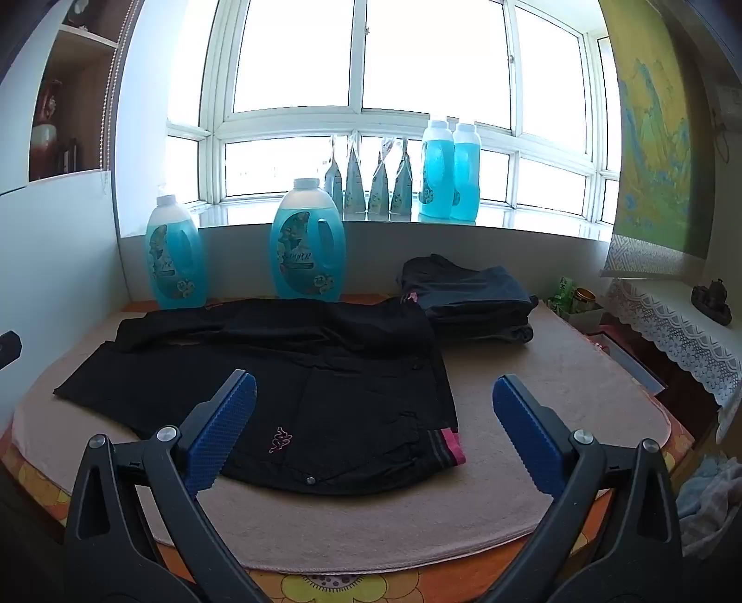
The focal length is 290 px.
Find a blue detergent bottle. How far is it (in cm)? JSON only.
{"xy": [307, 233], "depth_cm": 57.0}
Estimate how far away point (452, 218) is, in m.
0.761
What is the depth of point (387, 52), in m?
1.082
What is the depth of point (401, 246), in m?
0.680
